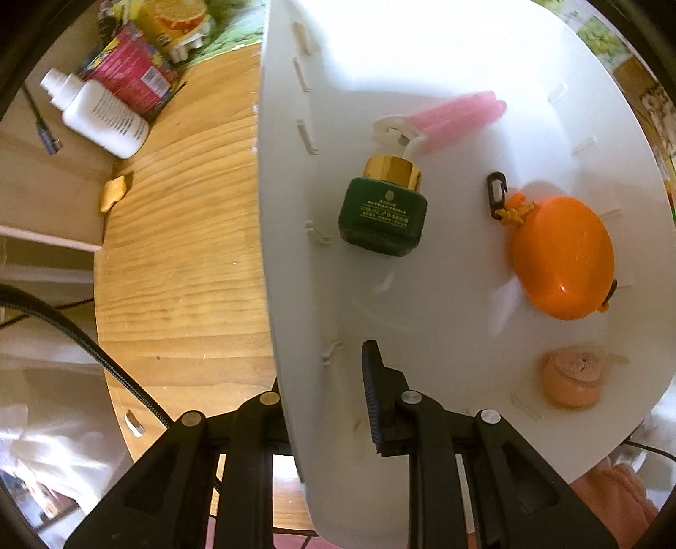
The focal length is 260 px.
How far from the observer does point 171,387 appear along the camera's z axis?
247 millimetres

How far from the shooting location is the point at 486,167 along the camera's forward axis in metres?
0.16

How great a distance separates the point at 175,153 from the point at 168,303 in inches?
8.00

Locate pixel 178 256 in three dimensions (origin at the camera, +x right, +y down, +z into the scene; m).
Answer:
(-0.184, -0.030, 0.257)

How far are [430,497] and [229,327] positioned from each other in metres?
0.25

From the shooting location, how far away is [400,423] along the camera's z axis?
2.52 inches

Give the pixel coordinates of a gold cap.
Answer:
[392,171]

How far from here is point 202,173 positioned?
0.863 ft

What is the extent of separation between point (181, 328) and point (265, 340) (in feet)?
0.35

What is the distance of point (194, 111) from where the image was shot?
27.5 cm

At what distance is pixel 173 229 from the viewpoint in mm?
260

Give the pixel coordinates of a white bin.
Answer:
[448,51]

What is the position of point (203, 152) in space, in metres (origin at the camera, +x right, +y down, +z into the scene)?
(-0.172, -0.165, 0.266)

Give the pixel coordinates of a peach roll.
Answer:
(573, 382)

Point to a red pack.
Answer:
(131,68)

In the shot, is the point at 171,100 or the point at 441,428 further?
the point at 171,100

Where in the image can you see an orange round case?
(562, 262)

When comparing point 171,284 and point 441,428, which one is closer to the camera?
point 441,428

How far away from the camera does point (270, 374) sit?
0.796ft

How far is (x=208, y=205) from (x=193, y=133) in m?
0.13

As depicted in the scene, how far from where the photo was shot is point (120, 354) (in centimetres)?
25.6

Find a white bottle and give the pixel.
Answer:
[99, 114]
